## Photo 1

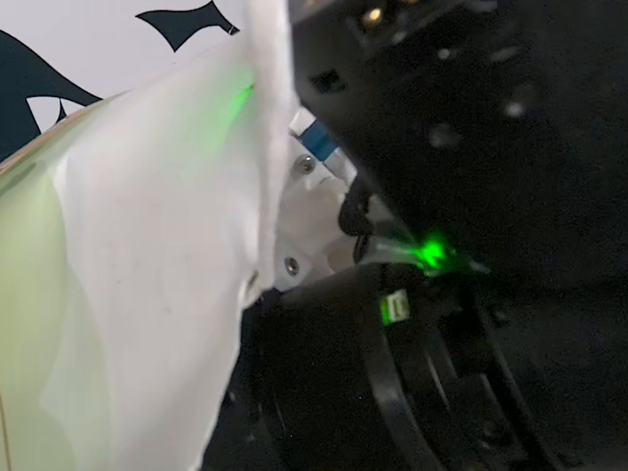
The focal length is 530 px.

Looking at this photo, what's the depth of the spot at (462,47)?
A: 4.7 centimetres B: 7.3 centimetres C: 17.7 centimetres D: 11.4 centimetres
B
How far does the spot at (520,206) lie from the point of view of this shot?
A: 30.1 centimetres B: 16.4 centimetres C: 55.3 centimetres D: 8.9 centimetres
D
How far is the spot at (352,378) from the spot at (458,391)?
2.2 centimetres
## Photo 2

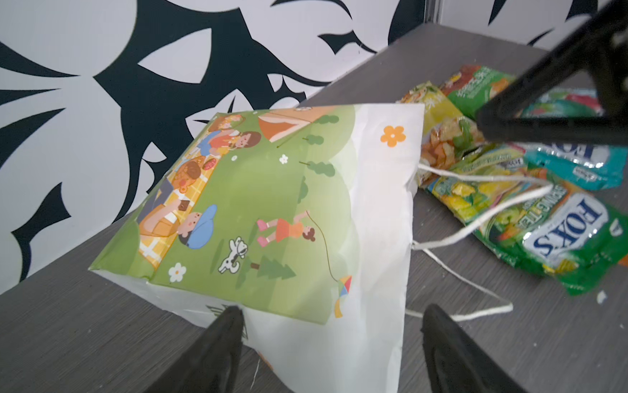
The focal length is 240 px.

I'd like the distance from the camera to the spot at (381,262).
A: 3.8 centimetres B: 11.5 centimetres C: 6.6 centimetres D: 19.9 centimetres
D
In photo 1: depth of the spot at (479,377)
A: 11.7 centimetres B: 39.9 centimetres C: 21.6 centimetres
A
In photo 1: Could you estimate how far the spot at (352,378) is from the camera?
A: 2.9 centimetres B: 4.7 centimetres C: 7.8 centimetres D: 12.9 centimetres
D
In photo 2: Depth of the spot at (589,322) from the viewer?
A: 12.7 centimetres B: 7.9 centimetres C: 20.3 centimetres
C
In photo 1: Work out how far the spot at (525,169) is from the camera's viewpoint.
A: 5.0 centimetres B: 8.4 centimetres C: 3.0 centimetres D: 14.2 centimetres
B
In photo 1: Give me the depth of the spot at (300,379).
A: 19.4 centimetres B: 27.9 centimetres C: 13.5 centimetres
C
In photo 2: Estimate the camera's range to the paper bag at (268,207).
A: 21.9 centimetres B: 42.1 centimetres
A
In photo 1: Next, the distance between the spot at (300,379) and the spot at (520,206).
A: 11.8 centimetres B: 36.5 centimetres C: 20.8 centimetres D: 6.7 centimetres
D
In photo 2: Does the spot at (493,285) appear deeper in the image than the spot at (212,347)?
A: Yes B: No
A
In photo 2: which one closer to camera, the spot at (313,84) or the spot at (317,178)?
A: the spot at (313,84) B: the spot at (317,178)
B
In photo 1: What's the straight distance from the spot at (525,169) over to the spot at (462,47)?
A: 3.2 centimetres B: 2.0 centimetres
B
